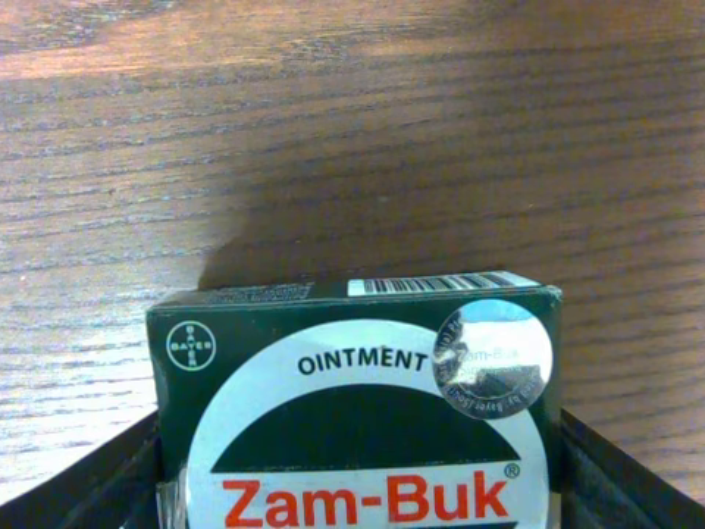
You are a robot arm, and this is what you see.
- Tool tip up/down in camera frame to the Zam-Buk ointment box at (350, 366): up
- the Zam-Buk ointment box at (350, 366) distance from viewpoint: 6.9cm
